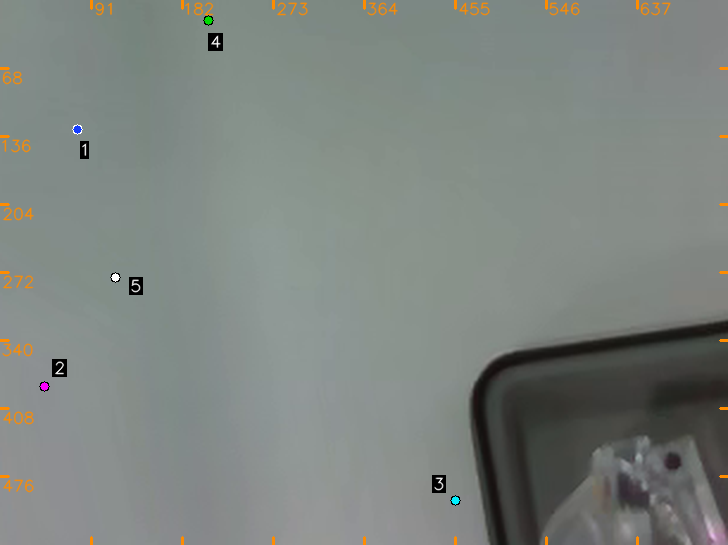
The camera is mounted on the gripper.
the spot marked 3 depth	0.243 meters.
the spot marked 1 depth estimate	0.257 meters.
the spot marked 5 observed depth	0.252 meters.
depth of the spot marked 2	0.250 meters.
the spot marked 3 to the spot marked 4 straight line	0.096 meters.
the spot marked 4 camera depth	0.259 meters.
